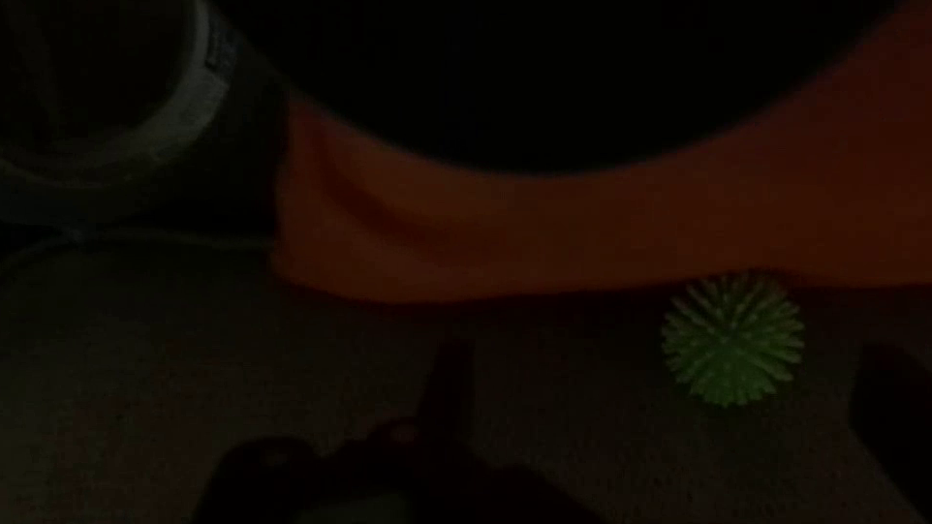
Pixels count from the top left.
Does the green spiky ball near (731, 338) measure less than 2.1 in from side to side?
Yes
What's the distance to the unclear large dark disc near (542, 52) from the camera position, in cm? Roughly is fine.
9 cm
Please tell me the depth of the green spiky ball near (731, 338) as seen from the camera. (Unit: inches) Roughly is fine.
8 in
